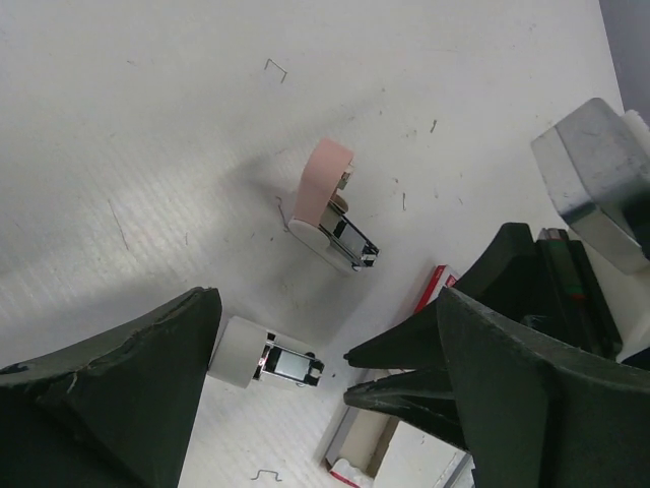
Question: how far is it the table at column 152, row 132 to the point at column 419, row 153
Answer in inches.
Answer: approx. 7.3 inches

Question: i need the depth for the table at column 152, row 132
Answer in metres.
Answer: approx. 0.189 metres

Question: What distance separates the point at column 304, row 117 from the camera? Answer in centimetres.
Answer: approx. 23.7 centimetres

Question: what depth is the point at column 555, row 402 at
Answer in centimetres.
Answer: approx. 7.1 centimetres

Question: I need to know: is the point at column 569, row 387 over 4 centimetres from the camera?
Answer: yes

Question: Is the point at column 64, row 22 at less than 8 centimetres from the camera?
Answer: no

